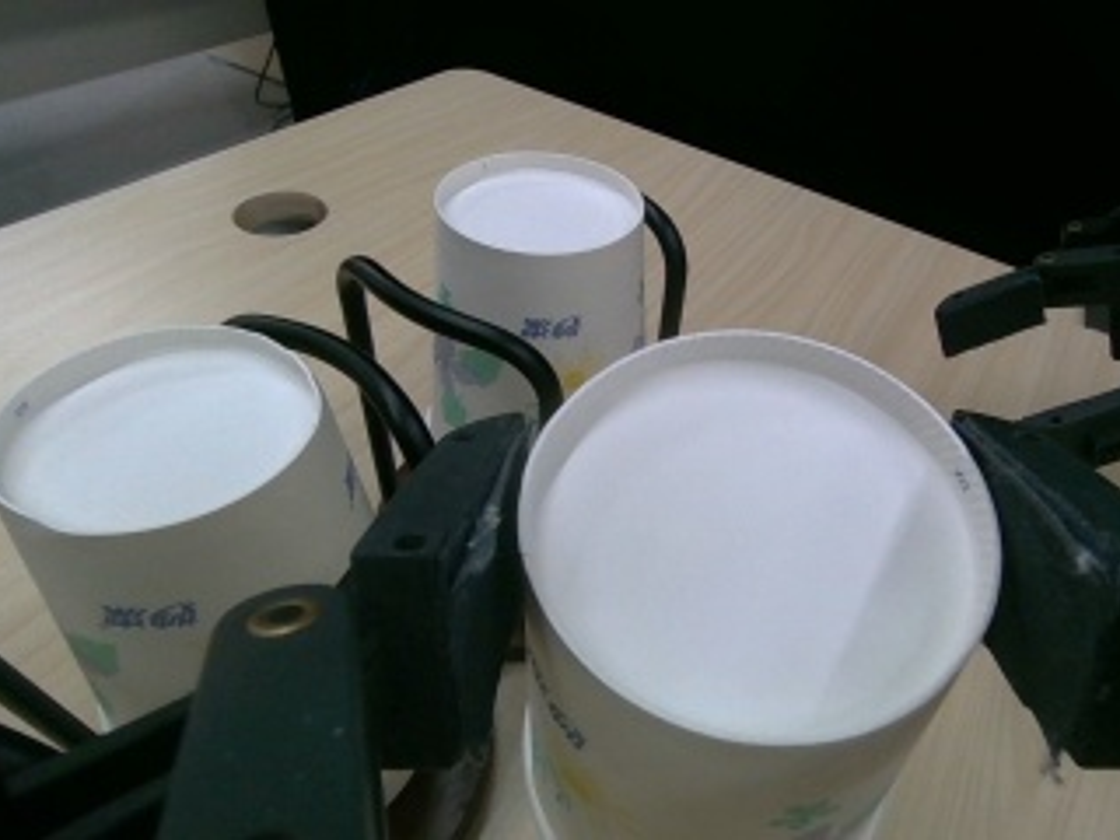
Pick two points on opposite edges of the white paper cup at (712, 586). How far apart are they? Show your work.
True size ≈ 4.8 cm
Edge pixels: (533, 586), (995, 586)
Size in the image = 995 − 533 = 462 px
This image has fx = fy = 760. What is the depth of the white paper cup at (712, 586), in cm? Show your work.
Distance = focal length × true size ÷ size in the image = 760 × 4.8 ÷ 462 = 7.9 cm
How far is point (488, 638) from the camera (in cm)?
7.9
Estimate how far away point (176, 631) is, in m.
0.13
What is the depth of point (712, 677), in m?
0.08
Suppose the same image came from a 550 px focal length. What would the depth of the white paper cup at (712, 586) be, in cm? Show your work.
Distance = focal length × true size ÷ size in the image = 550 × 4.8 ÷ 462 = 5.7 cm
